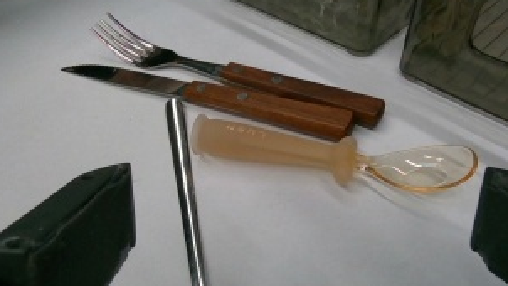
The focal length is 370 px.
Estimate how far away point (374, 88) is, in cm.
21.0
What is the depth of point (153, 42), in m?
0.266
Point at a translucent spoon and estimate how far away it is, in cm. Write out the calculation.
Pixel: (423, 170)
Edges: (192, 140), (471, 173)
Size in pixels = √((471 - 192)² + (173 - 140)²) = 281 px
Actual size ≈ 13.1 cm
Distance from the camera = focal length × actual size / size in pixels = 370 × 13.1 / 281 = 17.2 cm
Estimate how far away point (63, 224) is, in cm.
6.1
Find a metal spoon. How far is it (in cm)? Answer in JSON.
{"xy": [182, 164], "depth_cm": 18.4}
